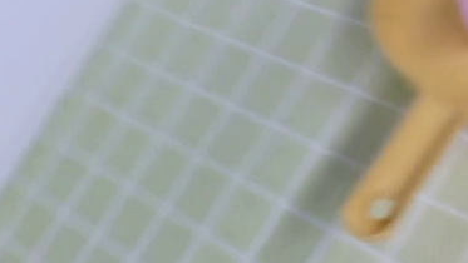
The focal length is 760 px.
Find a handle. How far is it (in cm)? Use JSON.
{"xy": [378, 201], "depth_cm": 48.9}
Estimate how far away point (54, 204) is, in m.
0.619
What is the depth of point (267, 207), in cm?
53.0
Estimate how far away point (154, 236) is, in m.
0.565
